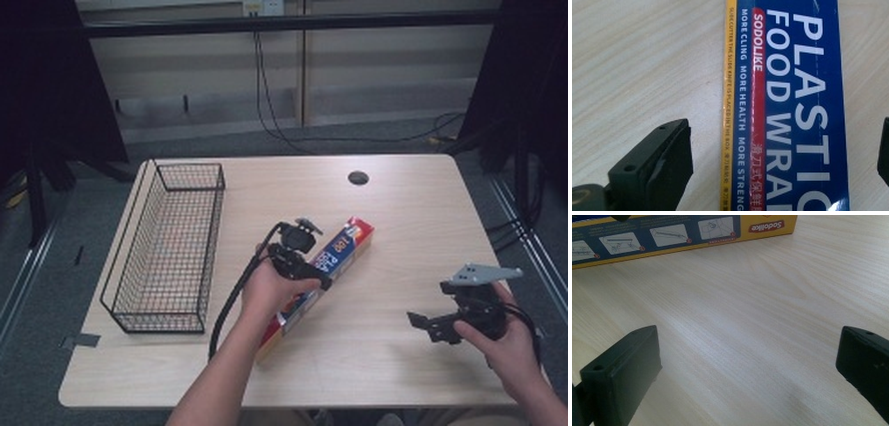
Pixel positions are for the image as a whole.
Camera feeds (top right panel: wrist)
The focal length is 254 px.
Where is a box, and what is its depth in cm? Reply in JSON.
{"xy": [788, 93], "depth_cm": 10.0}
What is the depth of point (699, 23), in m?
0.159
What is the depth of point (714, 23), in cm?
16.0
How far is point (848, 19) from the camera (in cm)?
17.5
